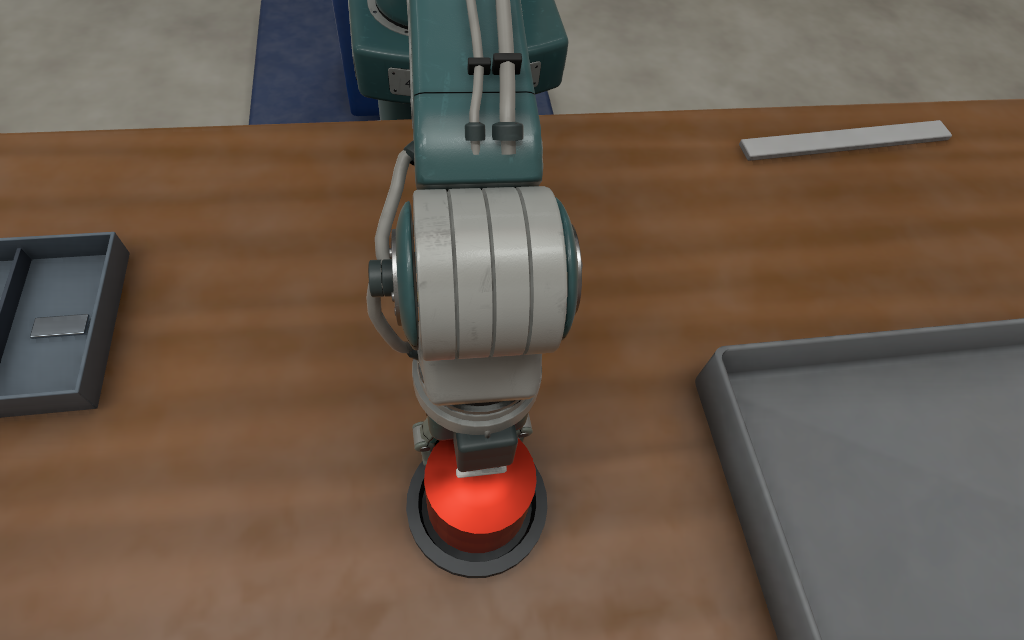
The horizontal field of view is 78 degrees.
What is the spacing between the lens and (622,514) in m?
0.439

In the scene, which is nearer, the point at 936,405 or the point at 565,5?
the point at 936,405

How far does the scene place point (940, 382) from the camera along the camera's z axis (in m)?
0.511

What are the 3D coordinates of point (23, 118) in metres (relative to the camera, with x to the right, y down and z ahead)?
(-1.415, -0.584, 1.821)

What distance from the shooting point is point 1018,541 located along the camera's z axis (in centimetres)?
44.6

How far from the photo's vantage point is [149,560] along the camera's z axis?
15.72 inches

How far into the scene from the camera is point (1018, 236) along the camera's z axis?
613 millimetres

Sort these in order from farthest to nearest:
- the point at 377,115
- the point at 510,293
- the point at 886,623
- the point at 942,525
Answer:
the point at 377,115 > the point at 942,525 > the point at 886,623 > the point at 510,293

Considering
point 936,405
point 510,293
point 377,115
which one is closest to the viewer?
point 510,293

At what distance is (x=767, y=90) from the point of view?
2.171m

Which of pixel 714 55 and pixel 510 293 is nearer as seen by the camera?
pixel 510 293

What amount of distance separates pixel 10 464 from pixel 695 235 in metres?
0.558

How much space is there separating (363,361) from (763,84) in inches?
84.44

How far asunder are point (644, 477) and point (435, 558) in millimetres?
158

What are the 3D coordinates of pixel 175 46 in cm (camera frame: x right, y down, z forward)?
(-109.1, -88.7, 203.9)

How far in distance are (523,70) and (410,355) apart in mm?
142

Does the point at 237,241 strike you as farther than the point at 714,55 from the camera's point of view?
No

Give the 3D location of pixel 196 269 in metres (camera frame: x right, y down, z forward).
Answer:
(-0.259, -0.041, 0.516)

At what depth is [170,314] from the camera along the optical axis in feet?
1.615

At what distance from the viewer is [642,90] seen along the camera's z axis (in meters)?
2.116

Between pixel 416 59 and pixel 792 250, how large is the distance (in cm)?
43.6

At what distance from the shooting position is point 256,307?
502 mm

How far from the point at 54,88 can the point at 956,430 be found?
7.739 feet
